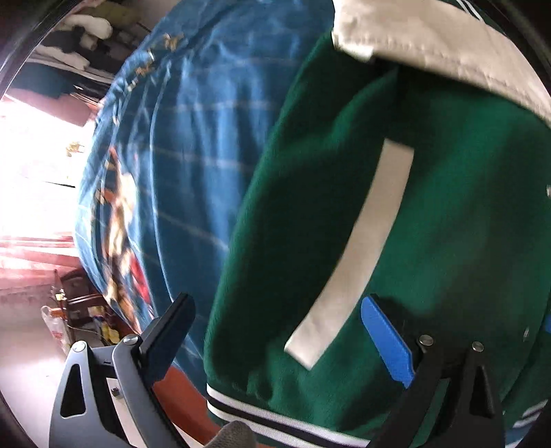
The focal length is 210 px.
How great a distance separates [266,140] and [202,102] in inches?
4.17

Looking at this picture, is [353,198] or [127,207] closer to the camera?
[353,198]

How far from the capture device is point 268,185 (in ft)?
0.396

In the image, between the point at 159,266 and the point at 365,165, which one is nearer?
the point at 365,165

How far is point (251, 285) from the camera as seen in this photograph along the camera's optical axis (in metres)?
0.125

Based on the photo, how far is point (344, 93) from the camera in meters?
0.121

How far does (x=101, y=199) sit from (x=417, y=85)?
441 millimetres

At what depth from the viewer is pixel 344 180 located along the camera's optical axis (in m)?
0.122

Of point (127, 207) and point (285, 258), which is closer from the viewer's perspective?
point (285, 258)

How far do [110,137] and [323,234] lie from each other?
0.407 meters

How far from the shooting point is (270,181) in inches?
4.75

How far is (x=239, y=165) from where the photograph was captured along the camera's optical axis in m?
0.162

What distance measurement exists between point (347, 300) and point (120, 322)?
1.776m

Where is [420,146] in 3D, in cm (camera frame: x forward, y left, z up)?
(10.9, -9.6, 5.8)

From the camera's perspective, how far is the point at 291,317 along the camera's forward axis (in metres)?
0.132

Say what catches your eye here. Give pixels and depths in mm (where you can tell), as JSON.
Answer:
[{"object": "green varsity jacket", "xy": [344, 172], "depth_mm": 121}, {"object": "striped hem", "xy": [276, 420]}, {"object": "cream sleeve", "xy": [430, 41]}, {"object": "blue patterned bedspread", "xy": [172, 172], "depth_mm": 190}, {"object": "bright window", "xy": [31, 172]}, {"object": "white pocket strip", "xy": [362, 248], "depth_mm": 120}]

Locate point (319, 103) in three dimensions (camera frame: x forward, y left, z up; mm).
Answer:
(121, -28, 86)

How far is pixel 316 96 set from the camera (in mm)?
120
